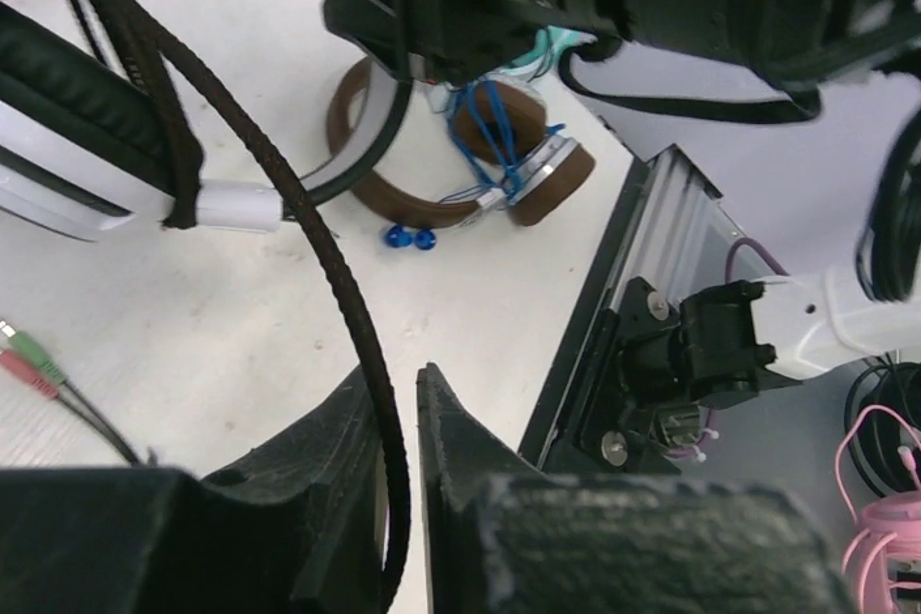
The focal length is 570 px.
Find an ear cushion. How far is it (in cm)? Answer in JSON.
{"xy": [17, 59], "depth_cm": 14.6}
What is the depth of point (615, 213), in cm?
59.5
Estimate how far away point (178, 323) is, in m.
0.345
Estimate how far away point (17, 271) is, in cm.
31.0
